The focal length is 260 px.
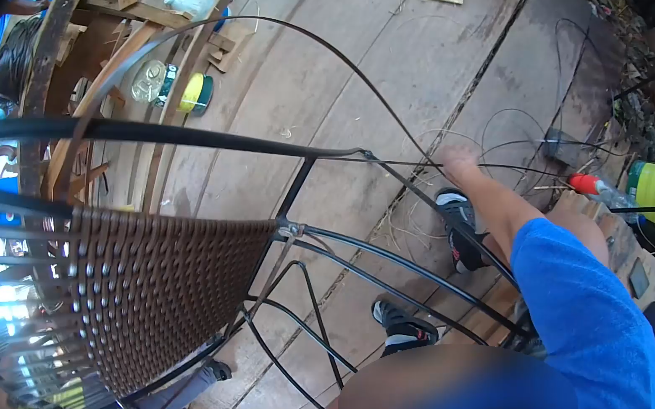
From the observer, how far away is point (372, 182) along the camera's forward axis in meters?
0.73

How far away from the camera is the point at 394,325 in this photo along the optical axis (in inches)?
27.25

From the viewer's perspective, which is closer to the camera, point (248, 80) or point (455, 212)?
point (455, 212)

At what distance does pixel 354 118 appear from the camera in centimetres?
72.5

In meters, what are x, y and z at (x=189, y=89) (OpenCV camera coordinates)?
(-0.492, -0.417, 0.761)

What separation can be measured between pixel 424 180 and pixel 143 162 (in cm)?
136.4

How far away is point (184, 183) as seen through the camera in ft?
3.21

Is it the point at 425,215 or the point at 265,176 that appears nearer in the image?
the point at 425,215

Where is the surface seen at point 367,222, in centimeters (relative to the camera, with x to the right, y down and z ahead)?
(11.8, 5.4, 76.1)

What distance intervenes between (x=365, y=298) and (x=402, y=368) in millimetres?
260

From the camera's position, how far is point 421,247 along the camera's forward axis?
715mm

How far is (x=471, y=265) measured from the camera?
0.56m

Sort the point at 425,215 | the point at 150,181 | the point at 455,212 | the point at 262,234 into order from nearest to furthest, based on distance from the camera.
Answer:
the point at 262,234
the point at 455,212
the point at 425,215
the point at 150,181

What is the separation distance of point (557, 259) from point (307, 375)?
1.10 metres

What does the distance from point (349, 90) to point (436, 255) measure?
1.816 ft

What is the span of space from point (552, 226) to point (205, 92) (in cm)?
102.2

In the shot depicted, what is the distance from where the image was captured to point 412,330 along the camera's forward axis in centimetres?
64.6

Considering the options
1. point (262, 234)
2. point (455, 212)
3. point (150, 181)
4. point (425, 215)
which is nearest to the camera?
point (262, 234)

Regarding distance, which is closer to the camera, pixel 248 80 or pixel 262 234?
pixel 262 234

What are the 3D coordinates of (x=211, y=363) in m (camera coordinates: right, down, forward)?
(-0.650, 0.855, 1.112)

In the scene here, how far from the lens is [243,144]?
19.9 centimetres

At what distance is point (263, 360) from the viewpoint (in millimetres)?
1020

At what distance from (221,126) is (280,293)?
2.150 ft
